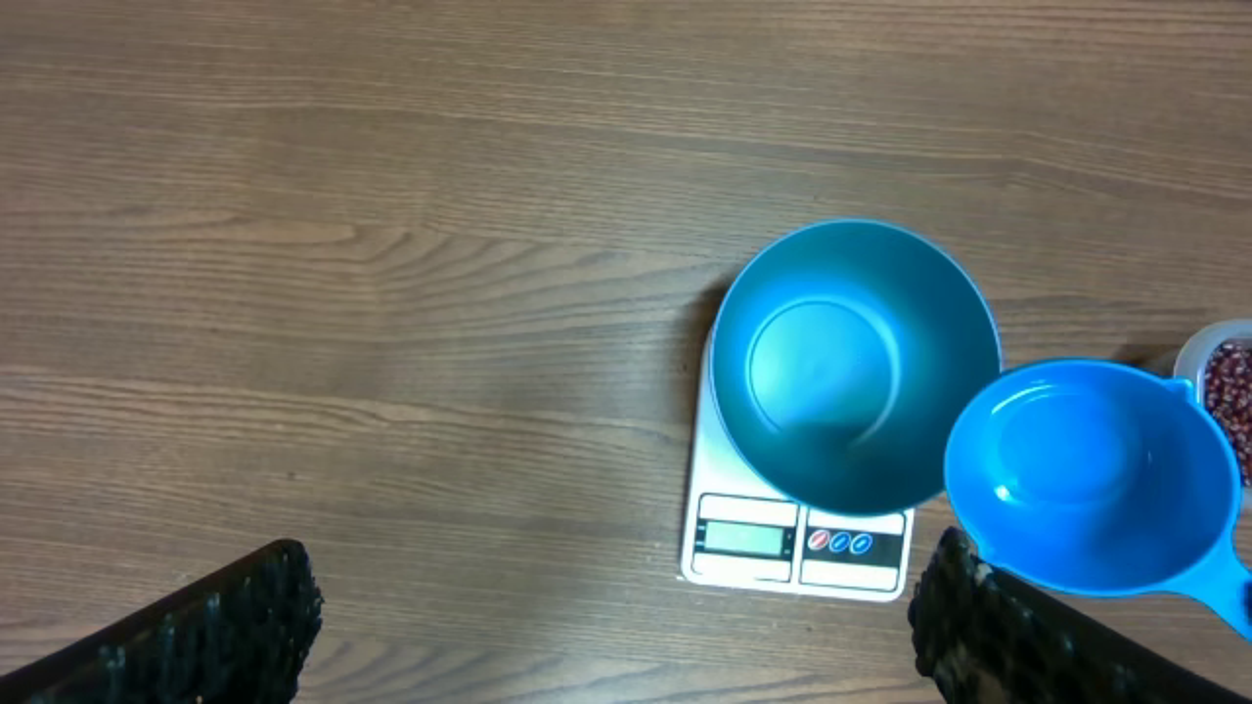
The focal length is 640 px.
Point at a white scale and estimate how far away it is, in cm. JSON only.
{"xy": [767, 544], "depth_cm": 42.6}
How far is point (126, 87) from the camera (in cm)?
45.2
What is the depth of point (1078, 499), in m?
0.246
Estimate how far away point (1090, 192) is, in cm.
48.1
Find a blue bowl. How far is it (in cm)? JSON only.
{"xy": [853, 351], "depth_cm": 41.8}
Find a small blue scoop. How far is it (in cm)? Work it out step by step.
Position in the image: (1088, 468)
Edges: (1086, 594), (1142, 372)
Size in pixels = √((1142 - 1086)² + (594 - 372)²) = 229 px
True size ≈ 8.2 cm
Depth = focal length × true size / size in pixels = 640 × 8.2 / 229 = 22.9 cm
